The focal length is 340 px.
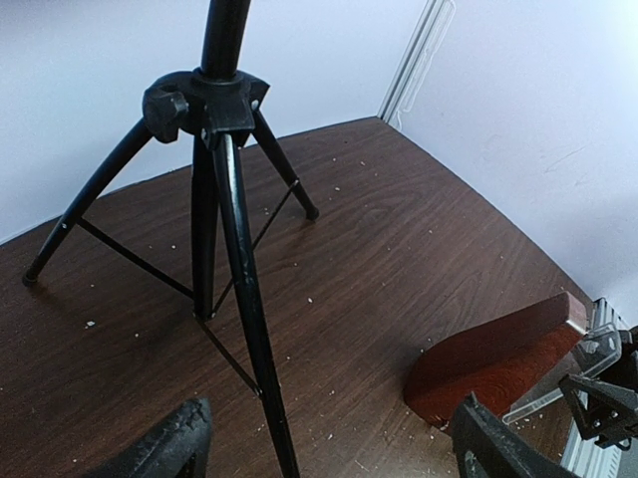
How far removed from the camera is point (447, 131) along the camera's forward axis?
757 mm

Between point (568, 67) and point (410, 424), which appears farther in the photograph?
point (568, 67)

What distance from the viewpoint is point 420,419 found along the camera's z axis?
33.0cm

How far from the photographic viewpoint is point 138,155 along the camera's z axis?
0.40 metres

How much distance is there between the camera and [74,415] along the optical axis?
0.22 metres

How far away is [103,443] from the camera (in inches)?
8.63

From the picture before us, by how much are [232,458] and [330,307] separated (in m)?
0.20

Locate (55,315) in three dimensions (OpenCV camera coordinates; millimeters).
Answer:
(-293, 71, 273)

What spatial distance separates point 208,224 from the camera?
0.22 metres

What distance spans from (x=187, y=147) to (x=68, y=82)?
0.712 ft

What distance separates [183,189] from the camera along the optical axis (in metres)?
0.45

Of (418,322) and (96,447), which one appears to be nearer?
(96,447)

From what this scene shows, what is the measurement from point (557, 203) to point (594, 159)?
13.5cm

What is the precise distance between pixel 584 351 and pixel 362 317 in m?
0.25

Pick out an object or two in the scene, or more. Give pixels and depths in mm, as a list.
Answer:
- tripod leg (244,300): 168 mm

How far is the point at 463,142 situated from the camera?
0.74 metres

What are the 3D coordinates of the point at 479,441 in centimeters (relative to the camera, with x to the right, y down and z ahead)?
(4.0, 5.1, 7.2)

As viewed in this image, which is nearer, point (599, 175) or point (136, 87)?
point (136, 87)
